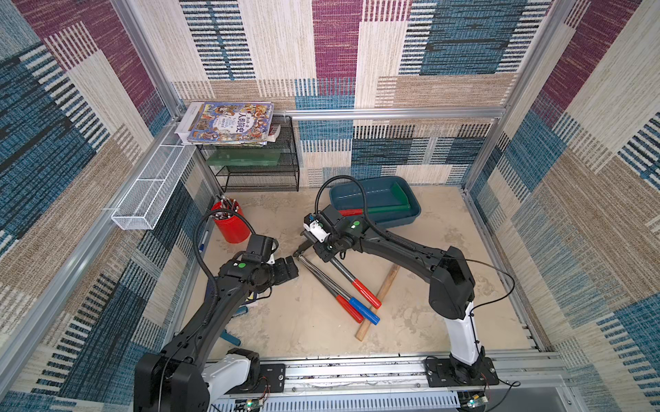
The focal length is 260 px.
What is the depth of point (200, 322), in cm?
46.2
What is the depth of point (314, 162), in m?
1.16
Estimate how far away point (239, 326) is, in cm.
84.8
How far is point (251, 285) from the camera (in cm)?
57.9
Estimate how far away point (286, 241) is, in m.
1.05
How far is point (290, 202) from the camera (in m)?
1.19
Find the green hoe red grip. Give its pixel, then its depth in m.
(402, 204), 1.145 m
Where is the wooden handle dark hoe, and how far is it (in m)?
(388, 282), 0.922 m
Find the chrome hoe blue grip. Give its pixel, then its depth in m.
(367, 313), 0.818 m
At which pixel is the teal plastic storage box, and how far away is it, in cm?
(350, 194), 121.2 cm
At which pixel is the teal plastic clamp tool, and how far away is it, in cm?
(241, 309), 86.9 cm
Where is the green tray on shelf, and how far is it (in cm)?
(223, 157), 100.5 cm
